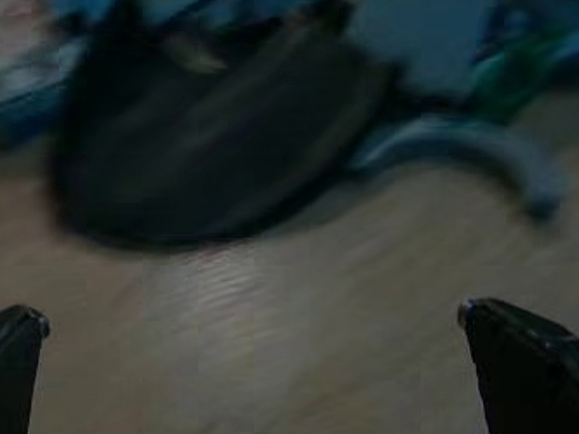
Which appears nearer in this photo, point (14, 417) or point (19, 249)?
point (14, 417)

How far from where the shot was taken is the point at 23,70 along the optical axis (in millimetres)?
252

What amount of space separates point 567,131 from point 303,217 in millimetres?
95

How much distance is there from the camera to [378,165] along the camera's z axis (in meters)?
0.220

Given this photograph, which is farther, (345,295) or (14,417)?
(345,295)

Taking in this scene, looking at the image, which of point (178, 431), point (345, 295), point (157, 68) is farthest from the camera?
point (157, 68)

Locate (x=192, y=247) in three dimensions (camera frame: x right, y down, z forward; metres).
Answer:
(-0.027, 0.008, 0.196)

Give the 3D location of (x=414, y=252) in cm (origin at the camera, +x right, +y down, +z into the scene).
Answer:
(3.3, 0.9, 19.2)

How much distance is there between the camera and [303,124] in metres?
0.230

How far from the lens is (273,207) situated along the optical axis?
0.208 meters

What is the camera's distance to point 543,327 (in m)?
0.094

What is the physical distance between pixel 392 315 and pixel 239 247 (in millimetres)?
45

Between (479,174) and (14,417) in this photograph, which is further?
(479,174)

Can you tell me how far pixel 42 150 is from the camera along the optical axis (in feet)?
0.752

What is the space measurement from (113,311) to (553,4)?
188mm

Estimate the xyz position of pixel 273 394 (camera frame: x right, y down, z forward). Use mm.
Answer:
(-3, 39, 156)

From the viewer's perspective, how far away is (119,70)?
0.846 feet

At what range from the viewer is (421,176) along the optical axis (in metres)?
0.216

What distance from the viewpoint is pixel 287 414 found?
0.153 m

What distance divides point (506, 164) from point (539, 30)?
7.0 centimetres

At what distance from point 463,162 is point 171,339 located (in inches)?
4.27

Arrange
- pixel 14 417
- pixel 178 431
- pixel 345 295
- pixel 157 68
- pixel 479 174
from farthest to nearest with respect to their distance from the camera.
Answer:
pixel 157 68 → pixel 479 174 → pixel 345 295 → pixel 178 431 → pixel 14 417

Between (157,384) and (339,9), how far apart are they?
181mm
